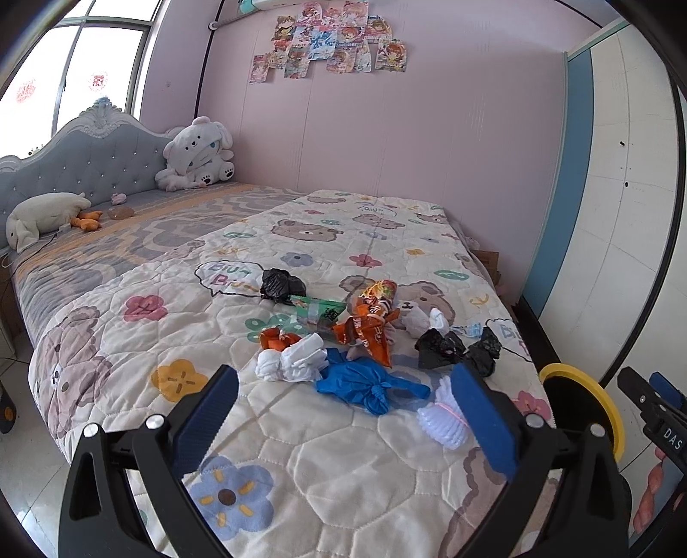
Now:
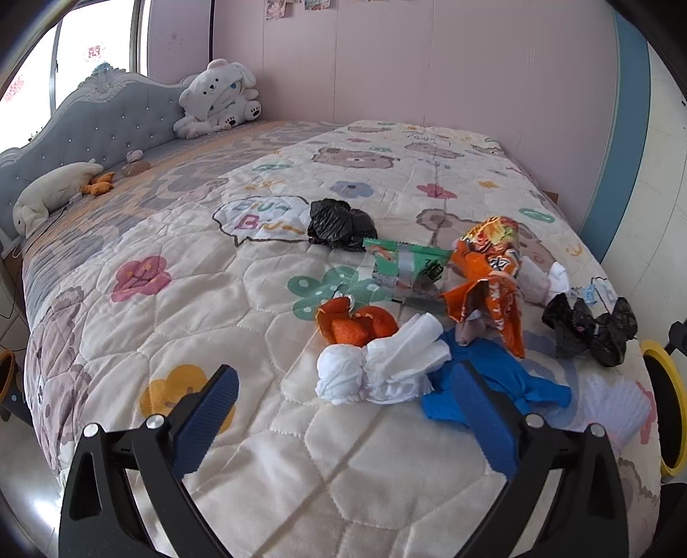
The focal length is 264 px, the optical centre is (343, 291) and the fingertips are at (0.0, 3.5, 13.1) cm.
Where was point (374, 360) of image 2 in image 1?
[284, 354]
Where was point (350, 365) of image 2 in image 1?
[273, 356]
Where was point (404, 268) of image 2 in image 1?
[311, 313]
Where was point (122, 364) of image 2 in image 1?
[137, 357]
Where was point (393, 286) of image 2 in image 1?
[306, 324]
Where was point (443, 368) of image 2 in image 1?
[329, 367]
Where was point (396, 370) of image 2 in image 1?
[295, 360]
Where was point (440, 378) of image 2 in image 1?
[327, 372]
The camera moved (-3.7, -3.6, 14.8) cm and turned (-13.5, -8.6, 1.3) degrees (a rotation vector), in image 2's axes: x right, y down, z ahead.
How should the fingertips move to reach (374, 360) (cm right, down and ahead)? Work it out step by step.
Match in image 1: (284, 354)
Lens distortion: small
Without the rotation = (284, 354) rotated by (13.5, 8.6, -1.3) degrees = (326, 291)
Shift in y = 291 − 360 = -69 px
Pixels from centre = 291 − 291 = 0 px
Depth = (focal length × move down − pixels from centre × move ahead) / shift = (264 × (-3.6) − 0 × 14.8) / (-69) = (-950.4 − 0) / (-69) = -950.4 / (-69) = 13.8 cm
Right of the camera = (x − centre x) × depth / focal length = (374 − 343) × 13.8 / 264 = 1.6 cm
Down from the camera = (y − centre y) × depth / focal length = (360 − 291) × 13.8 / 264 = 3.6 cm
Offset = (right, down, depth) − fingertips = (1.6, 3.6, 13.8) − (0.0, 3.5, 13.1) = (1.6, 0.1, 0.7) cm
Would the fingertips close on that exact spot? maybe
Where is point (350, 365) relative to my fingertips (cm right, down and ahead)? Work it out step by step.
Match in image 1: (273, 356)
Lens distortion: small
Without the rotation = (273, 356) rotated by (13.5, 8.6, -1.3) degrees = (316, 293)
Shift in y = 293 − 365 = -72 px
Pixels from centre = 293 − 291 = 2 px
Depth = (focal length × move down − pixels from centre × move ahead) / shift = (264 × (-3.6) − 2 × 14.8) / (-72) = (-950.4 − 29.6) / (-72) = -980 / (-72) = 13.6 cm
Right of the camera = (x − centre x) × depth / focal length = (350 − 343) × 13.6 / 264 = 0.4 cm
Down from the camera = (y − centre y) × depth / focal length = (365 − 291) × 13.6 / 264 = 3.8 cm
Offset = (right, down, depth) − fingertips = (0.4, 3.8, 13.6) − (0.0, 3.5, 13.1) = (0.4, 0.3, 0.5) cm
Would the fingertips close on that exact spot? yes
